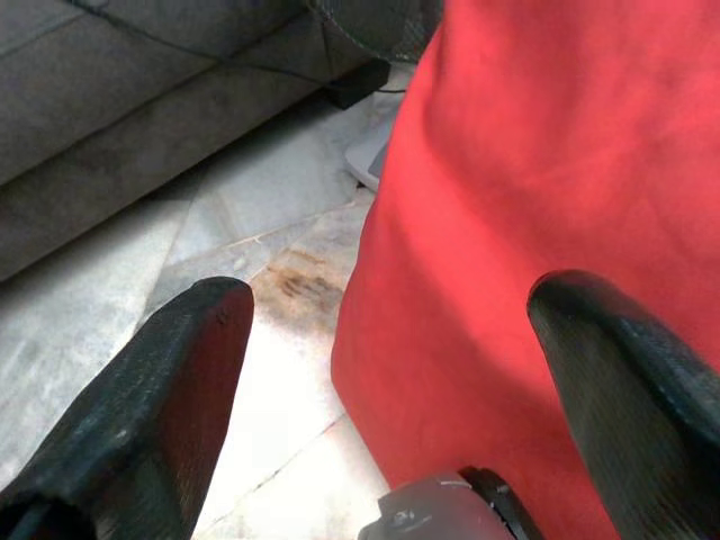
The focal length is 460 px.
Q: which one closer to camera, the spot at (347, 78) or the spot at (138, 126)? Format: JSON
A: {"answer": "spot at (138, 126)"}
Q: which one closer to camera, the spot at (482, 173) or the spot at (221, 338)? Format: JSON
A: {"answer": "spot at (221, 338)"}
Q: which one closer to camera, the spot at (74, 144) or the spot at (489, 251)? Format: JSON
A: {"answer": "spot at (489, 251)"}
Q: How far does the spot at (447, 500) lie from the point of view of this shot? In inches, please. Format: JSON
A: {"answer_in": 8.1}
